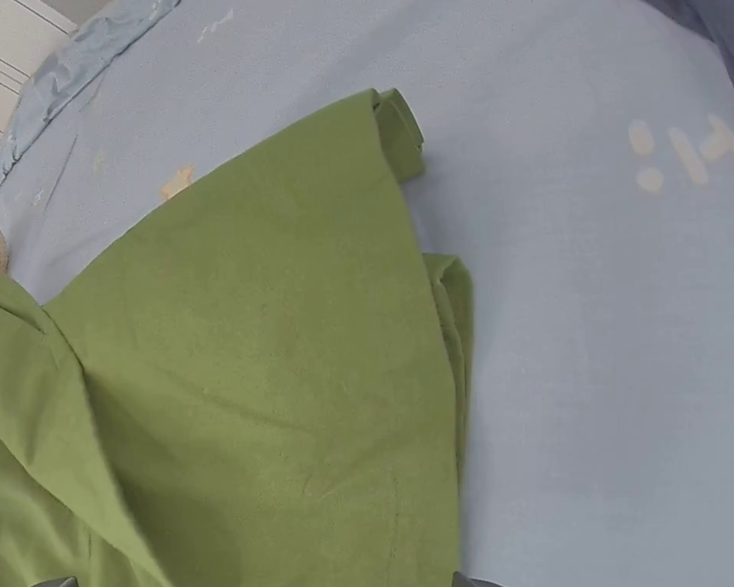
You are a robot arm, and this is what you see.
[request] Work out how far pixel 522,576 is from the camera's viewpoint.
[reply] 10.4 centimetres
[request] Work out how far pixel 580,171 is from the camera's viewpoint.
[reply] 15.4 centimetres
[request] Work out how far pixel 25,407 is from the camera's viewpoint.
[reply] 18.5 centimetres
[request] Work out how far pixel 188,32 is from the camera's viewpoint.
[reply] 42.6 centimetres
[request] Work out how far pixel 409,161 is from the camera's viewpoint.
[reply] 17.7 centimetres
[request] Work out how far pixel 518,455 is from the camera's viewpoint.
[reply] 12.2 centimetres
